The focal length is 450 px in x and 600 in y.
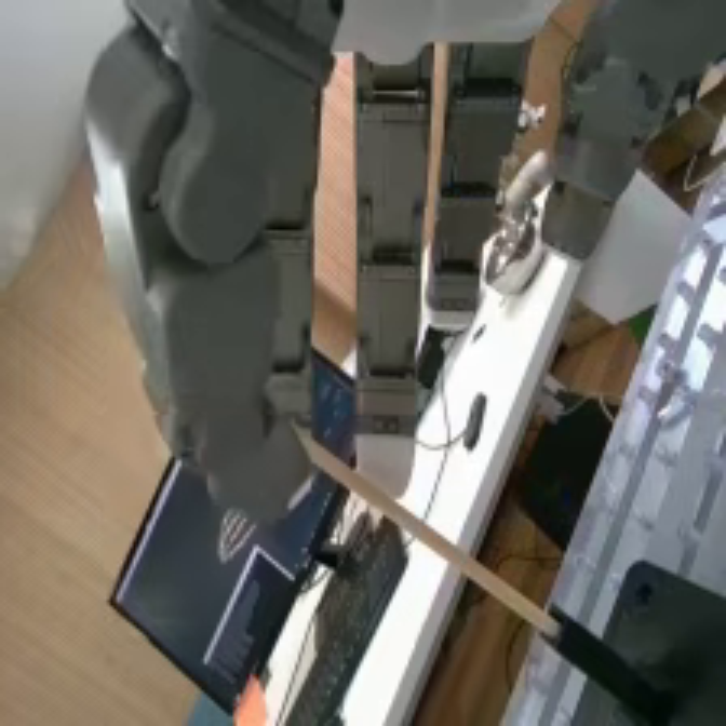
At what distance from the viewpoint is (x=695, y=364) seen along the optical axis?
0.711ft

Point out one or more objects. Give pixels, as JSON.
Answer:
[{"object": "thin wooden chopstick", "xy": [429, 536]}]

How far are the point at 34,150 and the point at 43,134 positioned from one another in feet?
0.266

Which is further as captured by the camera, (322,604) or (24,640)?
(24,640)

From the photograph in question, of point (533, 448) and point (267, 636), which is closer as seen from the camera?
point (267, 636)

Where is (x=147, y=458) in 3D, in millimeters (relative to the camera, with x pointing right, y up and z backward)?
(-1239, -413, -2485)

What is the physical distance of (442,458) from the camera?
678 mm

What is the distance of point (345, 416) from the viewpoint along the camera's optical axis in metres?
0.860

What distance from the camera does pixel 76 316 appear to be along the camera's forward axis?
247.3 cm

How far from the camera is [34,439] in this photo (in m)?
2.417

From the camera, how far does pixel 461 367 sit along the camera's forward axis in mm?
780

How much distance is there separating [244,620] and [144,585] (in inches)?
8.28

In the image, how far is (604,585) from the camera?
0.692ft

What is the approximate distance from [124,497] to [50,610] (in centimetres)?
57.9

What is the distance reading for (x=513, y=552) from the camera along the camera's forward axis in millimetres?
1705

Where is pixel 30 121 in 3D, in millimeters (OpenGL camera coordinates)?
(-1672, 897, -2187)

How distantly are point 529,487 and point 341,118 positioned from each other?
2.105 metres

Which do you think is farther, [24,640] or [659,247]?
[24,640]
